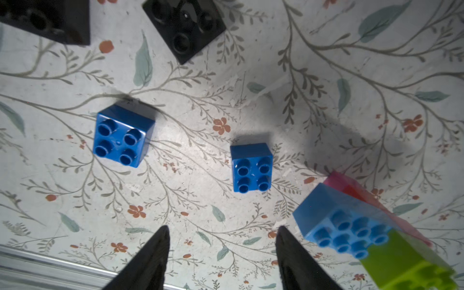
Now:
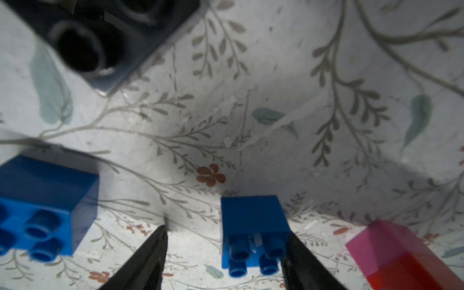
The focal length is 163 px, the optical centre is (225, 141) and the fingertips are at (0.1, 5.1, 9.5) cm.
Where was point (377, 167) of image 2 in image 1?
[325, 126]
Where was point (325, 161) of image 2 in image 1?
[291, 120]
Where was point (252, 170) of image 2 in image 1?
[246, 124]
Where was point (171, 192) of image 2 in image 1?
[196, 137]
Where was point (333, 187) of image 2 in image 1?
[299, 140]
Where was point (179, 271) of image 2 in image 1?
[193, 210]
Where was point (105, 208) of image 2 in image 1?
[153, 147]
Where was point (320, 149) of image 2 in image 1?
[287, 111]
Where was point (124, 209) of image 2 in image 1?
[165, 148]
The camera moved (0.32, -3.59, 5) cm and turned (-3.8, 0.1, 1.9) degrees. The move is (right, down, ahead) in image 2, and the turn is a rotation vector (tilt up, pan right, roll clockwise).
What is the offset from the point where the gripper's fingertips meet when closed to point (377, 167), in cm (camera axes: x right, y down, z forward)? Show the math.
In image 1: (325, 126)
Lens distortion: small
Without the rotation = (325, 126) rotated by (3.8, -0.1, -1.9) degrees = (325, 112)
Shift in y = 112 − 167 = -55 px
Pixels from centre = 112 − 141 = -29 px
Depth = (focal length × move down − pixels from centre × move ahead) ÷ shift = (163 × (-3.59) − (-29) × 5) ÷ (-55) = (-585.17 − (-145)) ÷ (-55) = -440.17 ÷ (-55) = 8.0 cm
Right of the camera = (x − centre x) × depth ÷ focal length = (377 − 225) × 8.0 ÷ 163 = 7.5 cm
Down from the camera = (y − centre y) × depth ÷ focal length = (167 − 141) × 8.0 ÷ 163 = 1.3 cm
From the fingertips = (right, down, depth) − fingertips = (7.5, 1.3, 8.0) − (0.1, 5.1, 9.5) = (7.4, -3.8, -1.5) cm
Is that point where the fingertips would close? no
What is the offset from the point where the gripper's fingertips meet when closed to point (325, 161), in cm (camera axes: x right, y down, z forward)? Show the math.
In image 1: (291, 120)
Lens distortion: small
Without the rotation = (291, 120) rotated by (3.8, -0.1, -1.9) degrees = (290, 107)
Shift in y = 107 − 161 = -54 px
Pixels from centre = 107 − 141 = -34 px
Depth = (focal length × move down − pixels from centre × move ahead) ÷ shift = (163 × (-3.59) − (-34) × 5) ÷ (-54) = (-585.17 − (-170)) ÷ (-54) = -415.17 ÷ (-54) = 7.7 cm
Right of the camera = (x − centre x) × depth ÷ focal length = (325 − 225) × 7.7 ÷ 163 = 4.7 cm
Down from the camera = (y − centre y) × depth ÷ focal length = (161 − 141) × 7.7 ÷ 163 = 0.9 cm
From the fingertips = (right, down, depth) − fingertips = (4.7, 0.9, 7.7) − (0.1, 5.1, 9.5) = (4.6, -4.2, -1.8) cm
Is that point where the fingertips would close? no
